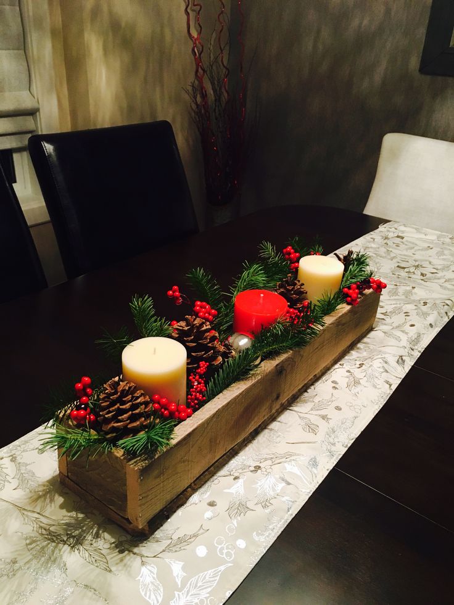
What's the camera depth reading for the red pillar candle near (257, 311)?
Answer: 115.0 centimetres
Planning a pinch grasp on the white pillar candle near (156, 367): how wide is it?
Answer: 7.0 centimetres
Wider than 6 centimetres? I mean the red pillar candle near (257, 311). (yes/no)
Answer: yes
